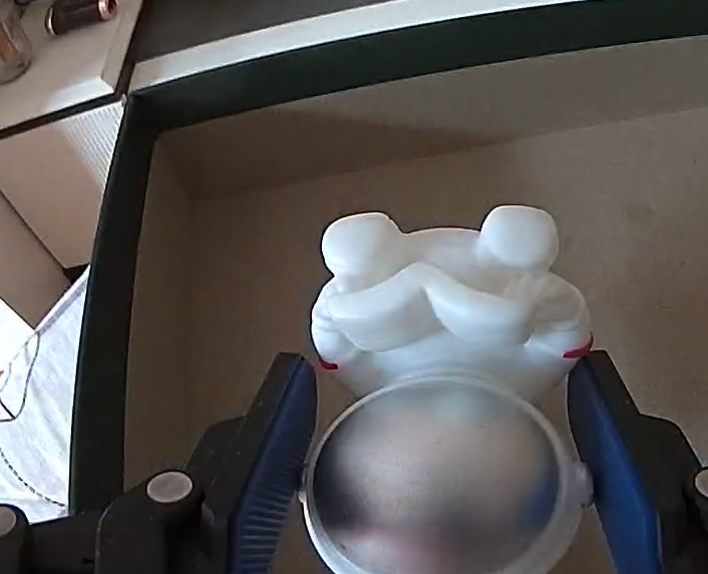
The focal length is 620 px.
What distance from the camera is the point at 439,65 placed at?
186 millimetres

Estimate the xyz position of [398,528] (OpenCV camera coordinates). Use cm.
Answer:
(0.6, 3.7, 8.8)

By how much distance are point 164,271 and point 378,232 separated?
0.325 ft

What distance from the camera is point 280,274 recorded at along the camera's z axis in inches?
7.83

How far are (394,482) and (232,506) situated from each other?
2.5cm

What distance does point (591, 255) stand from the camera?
0.184m

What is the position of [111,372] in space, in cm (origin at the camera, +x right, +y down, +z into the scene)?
(-6.0, 2.2, 14.4)

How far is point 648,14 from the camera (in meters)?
0.174

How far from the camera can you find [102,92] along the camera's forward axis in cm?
79.6

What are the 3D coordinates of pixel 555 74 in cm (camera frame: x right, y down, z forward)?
(6.7, -7.1, 19.2)

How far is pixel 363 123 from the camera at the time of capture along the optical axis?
20.1cm

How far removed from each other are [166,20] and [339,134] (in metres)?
0.874

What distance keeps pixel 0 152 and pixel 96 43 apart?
9.15 inches

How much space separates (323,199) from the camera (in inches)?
8.39

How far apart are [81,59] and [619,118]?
868 millimetres

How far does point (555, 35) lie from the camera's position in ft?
0.590

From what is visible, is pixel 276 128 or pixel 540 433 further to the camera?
pixel 276 128

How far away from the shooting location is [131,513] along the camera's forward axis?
77mm

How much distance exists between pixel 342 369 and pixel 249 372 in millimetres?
75

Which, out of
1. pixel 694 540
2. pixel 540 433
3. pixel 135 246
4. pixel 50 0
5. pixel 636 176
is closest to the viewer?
pixel 694 540

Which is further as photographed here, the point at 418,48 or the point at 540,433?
the point at 418,48

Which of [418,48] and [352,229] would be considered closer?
[352,229]

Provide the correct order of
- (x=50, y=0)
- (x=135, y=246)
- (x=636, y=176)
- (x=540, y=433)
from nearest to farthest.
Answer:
(x=540, y=433) → (x=135, y=246) → (x=636, y=176) → (x=50, y=0)
